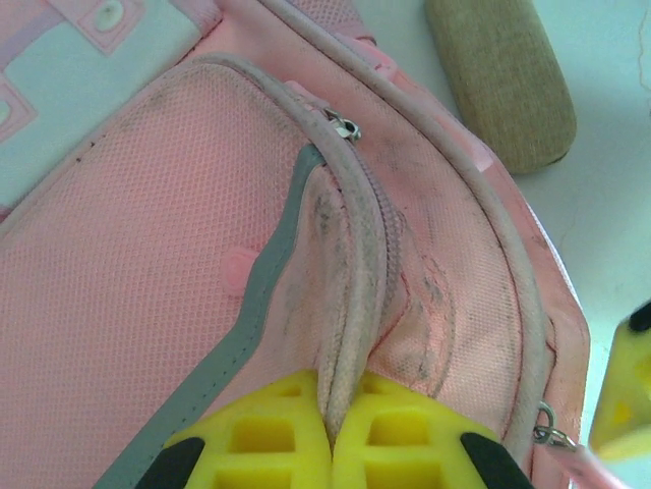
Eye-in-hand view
(1) Measure how far the point at (419, 54) and the point at (524, 191) are from each other. (Unit: mm) Roughly is fine.
Solution: 118 mm
(2) Measure how far the point at (586, 143) and the point at (547, 106) are from each other. (Unit: mm) Roughly is fine.
Solution: 57 mm
(3) Measure how far the point at (612, 236) and the point at (347, 423) are from each other. (Unit: mm) Roughly is fine.
Solution: 255 mm
(4) Less than 35 mm between the lens and the point at (347, 423)? Reply YES or NO.
Solution: NO
